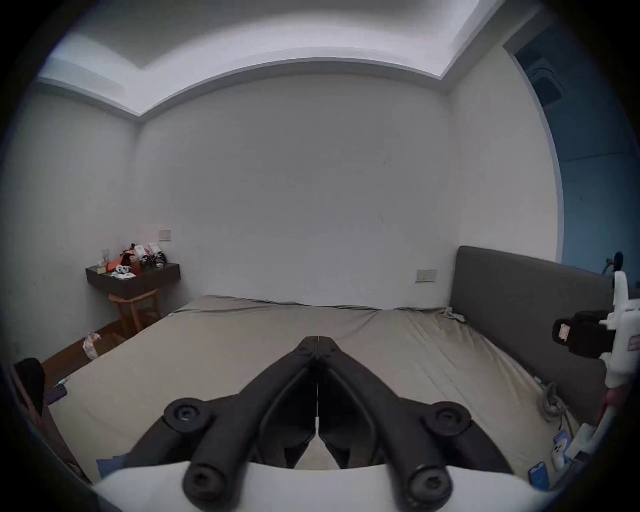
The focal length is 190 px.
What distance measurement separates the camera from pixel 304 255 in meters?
1.291

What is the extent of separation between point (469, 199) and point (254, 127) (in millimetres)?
1711

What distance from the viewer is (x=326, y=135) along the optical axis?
3.813 ft

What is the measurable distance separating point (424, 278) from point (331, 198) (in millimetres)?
895

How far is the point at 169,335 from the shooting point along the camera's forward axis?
73.1 centimetres

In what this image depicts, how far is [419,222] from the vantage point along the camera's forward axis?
121.7 centimetres

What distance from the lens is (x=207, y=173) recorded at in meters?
1.236

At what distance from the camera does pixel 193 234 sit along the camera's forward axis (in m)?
1.311

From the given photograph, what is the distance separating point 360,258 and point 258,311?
0.776 metres

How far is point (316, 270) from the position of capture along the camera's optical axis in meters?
1.303

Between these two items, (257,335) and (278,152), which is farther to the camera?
(278,152)

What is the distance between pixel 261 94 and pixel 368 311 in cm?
189.9

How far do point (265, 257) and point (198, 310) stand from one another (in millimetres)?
604

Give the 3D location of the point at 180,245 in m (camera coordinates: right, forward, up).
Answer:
(-1.193, 1.332, 0.093)

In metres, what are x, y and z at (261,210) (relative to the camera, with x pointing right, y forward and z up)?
(-0.407, 1.260, 0.323)

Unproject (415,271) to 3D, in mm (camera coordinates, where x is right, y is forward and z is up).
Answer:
(694, 1269, -108)

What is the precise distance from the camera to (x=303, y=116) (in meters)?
1.144

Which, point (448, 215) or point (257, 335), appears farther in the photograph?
point (448, 215)

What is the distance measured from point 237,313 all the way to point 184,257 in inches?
29.46

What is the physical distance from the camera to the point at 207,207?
1.275 metres
